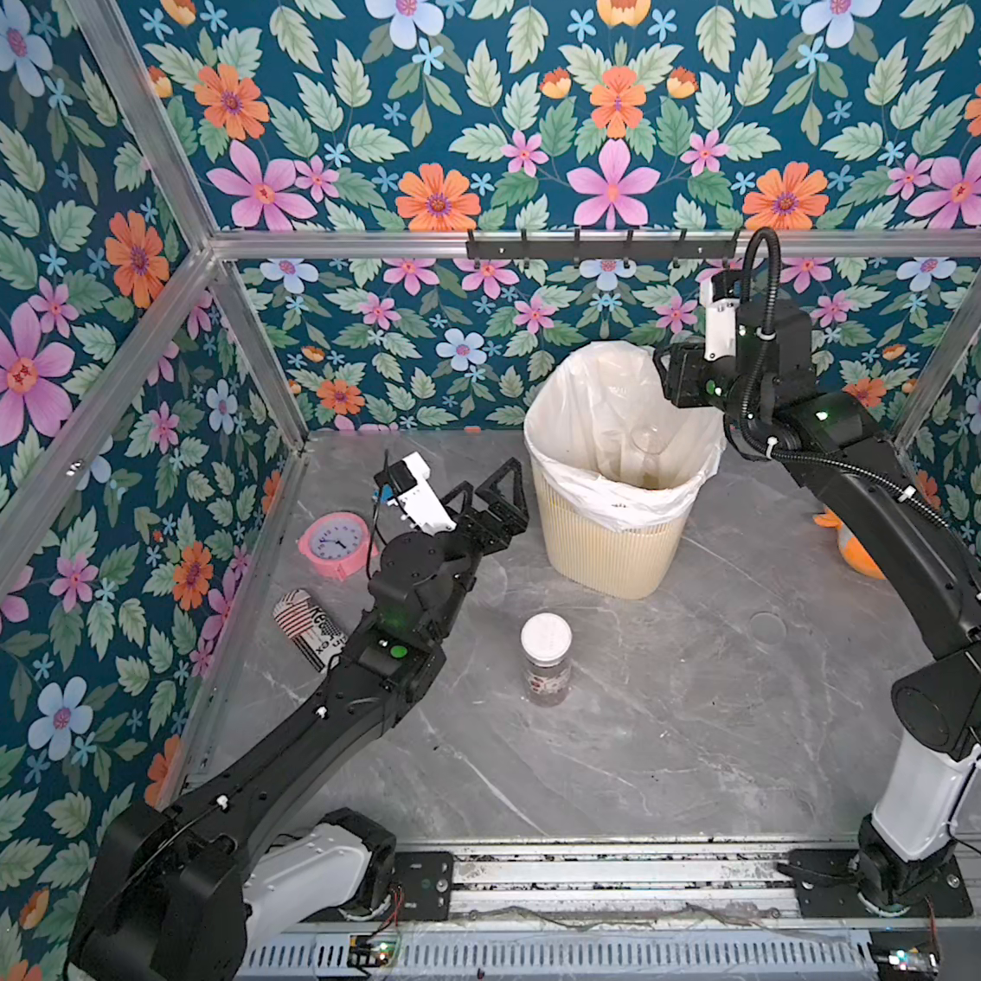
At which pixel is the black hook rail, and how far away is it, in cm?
(525, 247), 94.5 cm
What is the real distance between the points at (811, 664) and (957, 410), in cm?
53.5
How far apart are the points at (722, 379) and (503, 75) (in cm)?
48.3
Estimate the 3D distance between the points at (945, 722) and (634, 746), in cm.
45.4
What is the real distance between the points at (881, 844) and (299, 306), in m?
1.09
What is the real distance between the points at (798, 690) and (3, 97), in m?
1.16
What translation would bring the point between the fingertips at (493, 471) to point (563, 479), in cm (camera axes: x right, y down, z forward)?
8.3, 1.0, 2.5
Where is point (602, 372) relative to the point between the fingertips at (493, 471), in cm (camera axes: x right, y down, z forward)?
13.9, -15.1, 18.2
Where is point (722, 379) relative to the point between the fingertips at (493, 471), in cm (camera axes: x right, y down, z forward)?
24.8, -9.2, -9.4
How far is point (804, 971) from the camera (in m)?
0.70
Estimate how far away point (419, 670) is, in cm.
59.1
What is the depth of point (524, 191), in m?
0.90
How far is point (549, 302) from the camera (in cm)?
104.6
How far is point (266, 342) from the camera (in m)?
1.10
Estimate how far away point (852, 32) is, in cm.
75.4
